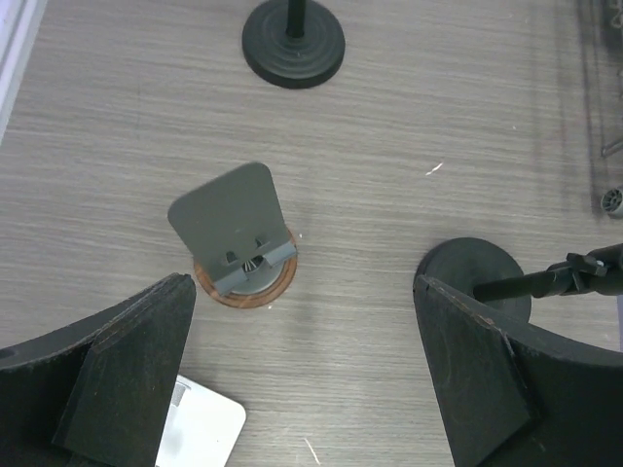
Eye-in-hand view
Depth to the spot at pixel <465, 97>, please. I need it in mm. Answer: I'd estimate 424 mm.
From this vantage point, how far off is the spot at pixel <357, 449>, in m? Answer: That's 0.320 m.
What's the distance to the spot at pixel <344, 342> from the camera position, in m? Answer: Roughly 0.341 m from the viewpoint.
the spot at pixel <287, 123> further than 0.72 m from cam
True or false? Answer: False
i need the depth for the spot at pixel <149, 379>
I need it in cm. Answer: 10.7 cm.
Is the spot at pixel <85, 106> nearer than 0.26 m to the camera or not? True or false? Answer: False
